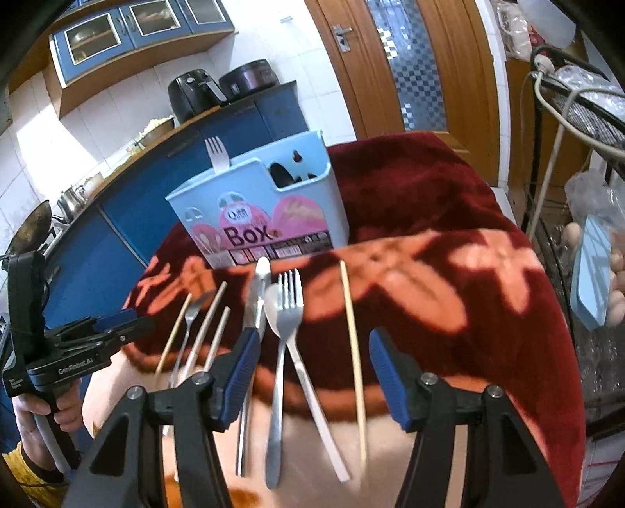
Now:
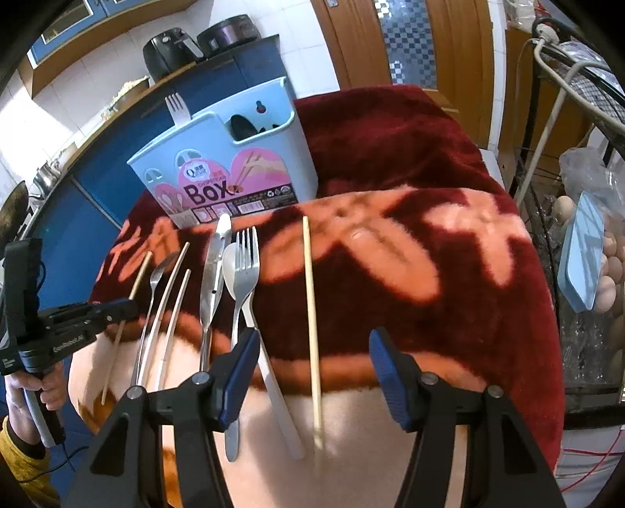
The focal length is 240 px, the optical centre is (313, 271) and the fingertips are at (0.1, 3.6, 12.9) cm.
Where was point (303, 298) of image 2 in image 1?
[346, 334]
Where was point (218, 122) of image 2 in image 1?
[263, 169]
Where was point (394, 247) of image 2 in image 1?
[425, 286]
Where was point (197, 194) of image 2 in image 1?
[236, 236]
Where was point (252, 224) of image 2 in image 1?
[292, 267]
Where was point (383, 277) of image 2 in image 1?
[417, 313]
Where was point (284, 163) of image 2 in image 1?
[323, 211]
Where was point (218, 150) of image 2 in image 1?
[261, 196]
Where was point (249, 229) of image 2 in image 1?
[291, 271]
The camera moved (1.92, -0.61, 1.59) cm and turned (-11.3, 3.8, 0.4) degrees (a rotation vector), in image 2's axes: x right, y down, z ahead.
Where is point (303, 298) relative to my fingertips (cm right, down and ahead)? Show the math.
In image 1: (346, 334)
Lens distortion: small
Corrected for the turn = (346, 334) rotated by (11.3, -3.8, -0.4) degrees = (329, 285)
Parallax in x = 329 - 303 = 26 px
Pixels from centre = 329 - 313 = 16 px
Depth = (focal length * move right - pixels from centre * move ahead) / parallax = (240 * 1.92 - 16 * 1.59) / 26 = (460.8 - 25.44) / 26 = 435.36 / 26 = 16.7 cm
Right of the camera = (x - centre x) * depth / focal length = (303 - 313) * 16.7 / 240 = -0.7 cm
Down from the camera = (y - centre y) * depth / focal length = (298 - 271) * 16.7 / 240 = 1.9 cm
From the fingertips = (right, down, depth) - fingertips = (-0.7, 1.9, 16.7) - (0.1, 3.6, 12.9) = (-0.8, -1.7, 3.8) cm
Between the fingers? no
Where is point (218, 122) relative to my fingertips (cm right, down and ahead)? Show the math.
In image 1: (263, 169)
Lens distortion: too large to triangulate
Estimated depth ~ 15.3 cm
Right of the camera ~ -7.5 cm
Down from the camera ~ -11.8 cm
From the fingertips = (right, down, depth) - fingertips = (-7.5, -11.8, 15.3) - (0.1, 3.6, 12.9) = (-7.6, -15.4, 2.4) cm
Between the fingers? no
